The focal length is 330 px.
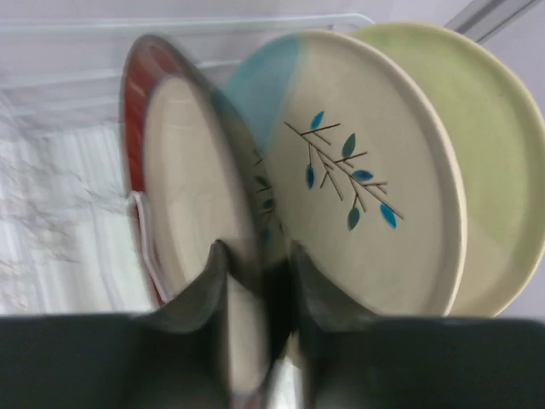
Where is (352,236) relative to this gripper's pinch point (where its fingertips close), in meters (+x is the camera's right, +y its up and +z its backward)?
(0.047, 0.004, -0.034)

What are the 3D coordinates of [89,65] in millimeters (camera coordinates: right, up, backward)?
(-118, 91, -215)

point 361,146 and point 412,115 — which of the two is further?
point 361,146

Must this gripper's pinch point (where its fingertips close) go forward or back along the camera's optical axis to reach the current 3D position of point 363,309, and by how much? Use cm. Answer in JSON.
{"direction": "back", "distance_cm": 7.1}

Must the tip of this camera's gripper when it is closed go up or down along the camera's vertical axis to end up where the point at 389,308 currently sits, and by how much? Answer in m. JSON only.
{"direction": "down", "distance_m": 0.032}

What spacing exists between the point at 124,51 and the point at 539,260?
0.27 meters

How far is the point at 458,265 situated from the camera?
143mm

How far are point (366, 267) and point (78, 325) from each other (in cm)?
16.3

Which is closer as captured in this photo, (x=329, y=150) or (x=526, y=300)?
(x=329, y=150)

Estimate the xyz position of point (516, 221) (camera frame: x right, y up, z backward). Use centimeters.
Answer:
(12.8, -0.8, -17.1)

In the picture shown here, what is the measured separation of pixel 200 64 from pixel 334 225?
0.16 m

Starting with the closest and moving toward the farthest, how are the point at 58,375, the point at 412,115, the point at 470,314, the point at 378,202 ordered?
the point at 58,375 → the point at 412,115 → the point at 378,202 → the point at 470,314

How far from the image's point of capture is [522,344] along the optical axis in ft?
0.11

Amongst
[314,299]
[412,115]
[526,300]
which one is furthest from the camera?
[526,300]

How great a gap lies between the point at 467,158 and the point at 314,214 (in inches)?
3.59

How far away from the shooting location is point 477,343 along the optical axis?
0.03m

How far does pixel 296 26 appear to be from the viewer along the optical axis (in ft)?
0.82

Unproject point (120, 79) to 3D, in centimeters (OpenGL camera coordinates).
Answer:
(-10.8, 9.0, -23.6)

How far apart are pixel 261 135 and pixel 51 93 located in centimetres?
14.9

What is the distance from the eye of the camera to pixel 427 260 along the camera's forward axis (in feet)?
0.51

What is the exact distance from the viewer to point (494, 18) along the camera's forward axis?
0.29 m

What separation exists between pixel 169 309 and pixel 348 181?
5.03 inches

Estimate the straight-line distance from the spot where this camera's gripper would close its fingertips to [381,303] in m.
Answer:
0.07

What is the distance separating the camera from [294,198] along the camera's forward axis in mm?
211

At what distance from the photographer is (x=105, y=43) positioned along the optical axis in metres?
0.20

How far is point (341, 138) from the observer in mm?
181
